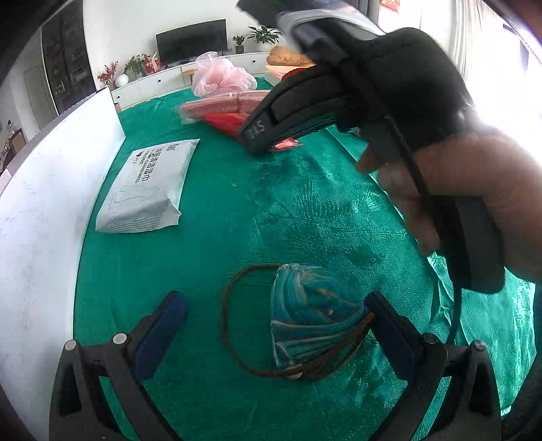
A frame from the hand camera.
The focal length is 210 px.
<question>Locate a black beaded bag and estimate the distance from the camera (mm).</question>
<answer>Can't see any black beaded bag.</answer>
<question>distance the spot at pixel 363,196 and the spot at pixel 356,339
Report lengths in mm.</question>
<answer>115 mm.</answer>
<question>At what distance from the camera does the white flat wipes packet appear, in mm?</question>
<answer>145 mm.</answer>
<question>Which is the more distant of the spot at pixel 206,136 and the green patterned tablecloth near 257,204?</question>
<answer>The spot at pixel 206,136.</answer>
